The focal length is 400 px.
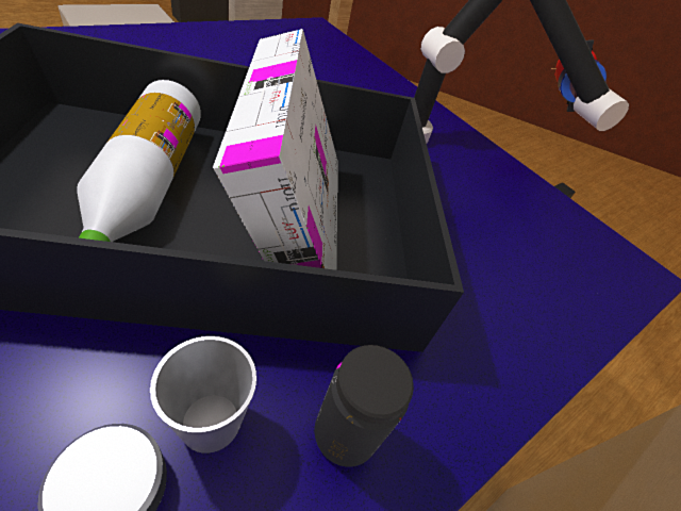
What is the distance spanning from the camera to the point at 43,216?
1.656ft

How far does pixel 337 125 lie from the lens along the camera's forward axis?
2.266ft

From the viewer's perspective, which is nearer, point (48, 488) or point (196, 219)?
point (48, 488)

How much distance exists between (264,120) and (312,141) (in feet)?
0.353

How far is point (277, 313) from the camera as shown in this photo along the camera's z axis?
0.421m

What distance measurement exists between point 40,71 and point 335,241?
54.0 cm

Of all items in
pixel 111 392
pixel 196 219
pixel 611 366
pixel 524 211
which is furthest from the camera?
pixel 611 366

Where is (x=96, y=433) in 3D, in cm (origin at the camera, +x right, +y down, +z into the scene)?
(-19.9, 14.6, 32.8)

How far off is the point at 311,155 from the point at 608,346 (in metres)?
0.466

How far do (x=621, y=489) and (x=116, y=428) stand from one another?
0.701 metres

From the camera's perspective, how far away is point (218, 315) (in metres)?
0.425

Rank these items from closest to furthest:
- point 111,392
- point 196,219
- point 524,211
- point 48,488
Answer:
point 48,488, point 111,392, point 196,219, point 524,211

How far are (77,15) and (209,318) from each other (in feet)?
5.084

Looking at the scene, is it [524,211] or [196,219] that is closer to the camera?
[196,219]

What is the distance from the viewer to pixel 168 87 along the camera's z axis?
23.47 inches

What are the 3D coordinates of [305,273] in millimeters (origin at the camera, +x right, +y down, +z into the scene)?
(-32, 16, 372)

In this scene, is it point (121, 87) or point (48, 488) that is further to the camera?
point (121, 87)

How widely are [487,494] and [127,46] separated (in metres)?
1.414

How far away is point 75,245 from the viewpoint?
1.135ft

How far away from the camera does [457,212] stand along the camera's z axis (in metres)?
0.676

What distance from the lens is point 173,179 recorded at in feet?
1.953

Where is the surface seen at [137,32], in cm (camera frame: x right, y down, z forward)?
(-45.2, -49.7, 89.7)

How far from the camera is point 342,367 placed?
1.021 feet
